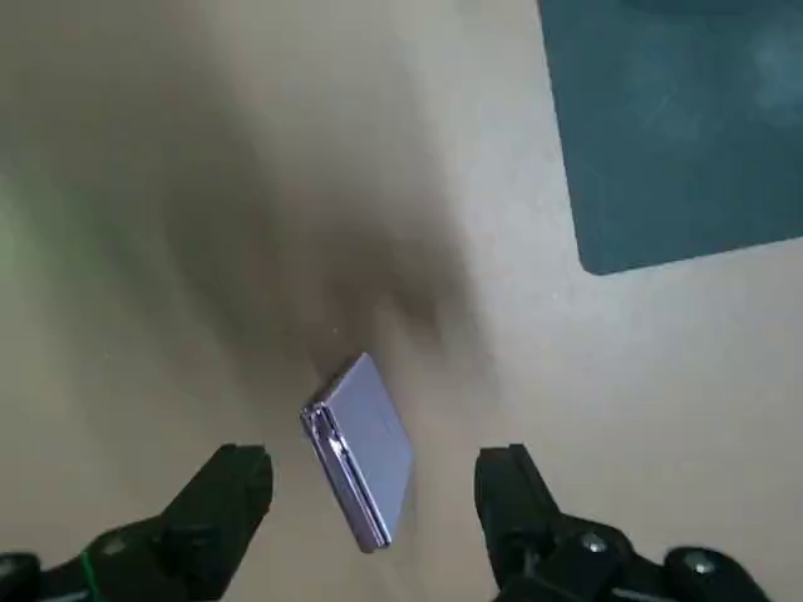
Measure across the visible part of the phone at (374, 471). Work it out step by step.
Real size ≈ 7.5 cm
Edges: (332, 380), (398, 523)
Size in the image = √((398 − 332)² + (523 − 380)²) = 157 px
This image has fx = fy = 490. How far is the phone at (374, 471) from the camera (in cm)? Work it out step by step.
Distance = focal length × real size / size in the image = 490 × 7.5 / 157 = 23.4 cm
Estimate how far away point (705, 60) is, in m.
0.24
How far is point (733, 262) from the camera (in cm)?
25.7
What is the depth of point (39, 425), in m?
0.32
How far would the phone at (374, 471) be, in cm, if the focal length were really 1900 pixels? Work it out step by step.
Distance = focal length × real size / size in the image = 1900 × 7.5 / 157 = 90.8 cm
